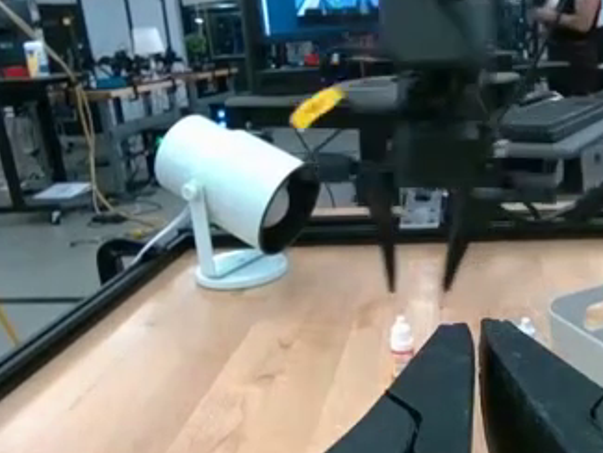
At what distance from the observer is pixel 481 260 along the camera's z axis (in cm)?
66.0

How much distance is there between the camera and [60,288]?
8.560 feet

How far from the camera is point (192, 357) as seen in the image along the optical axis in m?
0.535

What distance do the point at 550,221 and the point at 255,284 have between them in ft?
1.186

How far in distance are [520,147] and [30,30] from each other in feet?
11.102

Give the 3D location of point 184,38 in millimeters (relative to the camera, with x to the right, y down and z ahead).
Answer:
(-792, -1322, 4437)

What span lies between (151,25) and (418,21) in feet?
14.422

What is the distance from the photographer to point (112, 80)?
3.783m

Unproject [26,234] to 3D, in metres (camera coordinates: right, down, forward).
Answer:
(-1.412, 0.045, 3.462)

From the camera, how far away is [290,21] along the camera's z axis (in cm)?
121.9

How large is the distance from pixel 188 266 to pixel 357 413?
1.244 feet

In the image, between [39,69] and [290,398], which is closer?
[290,398]

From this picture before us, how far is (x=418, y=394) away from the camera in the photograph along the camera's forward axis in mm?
74

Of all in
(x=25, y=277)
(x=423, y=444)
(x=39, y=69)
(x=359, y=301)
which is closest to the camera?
(x=423, y=444)

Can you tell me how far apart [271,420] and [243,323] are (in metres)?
0.164

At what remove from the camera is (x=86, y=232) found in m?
3.335

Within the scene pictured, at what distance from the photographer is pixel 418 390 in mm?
74

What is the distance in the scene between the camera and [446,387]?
0.246 feet

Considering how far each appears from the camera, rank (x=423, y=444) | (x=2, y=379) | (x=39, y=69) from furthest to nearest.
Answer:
(x=39, y=69) > (x=2, y=379) > (x=423, y=444)

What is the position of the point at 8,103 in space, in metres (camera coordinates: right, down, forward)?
(-1.564, -0.672, 3.608)

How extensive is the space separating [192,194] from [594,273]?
16.42 inches

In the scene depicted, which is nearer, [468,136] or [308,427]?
[468,136]
